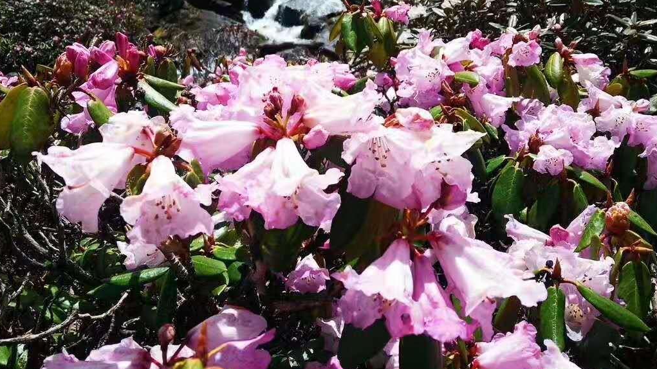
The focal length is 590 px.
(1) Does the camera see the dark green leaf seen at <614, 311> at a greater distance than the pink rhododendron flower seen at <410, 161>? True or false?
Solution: True.
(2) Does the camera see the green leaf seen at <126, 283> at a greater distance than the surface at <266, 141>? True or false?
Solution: True.
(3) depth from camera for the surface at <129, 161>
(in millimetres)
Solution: 276
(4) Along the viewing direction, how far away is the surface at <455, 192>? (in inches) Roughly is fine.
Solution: 10
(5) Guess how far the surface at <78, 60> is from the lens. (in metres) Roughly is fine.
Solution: 0.42
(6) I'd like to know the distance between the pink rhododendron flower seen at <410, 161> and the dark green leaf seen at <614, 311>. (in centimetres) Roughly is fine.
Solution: 16
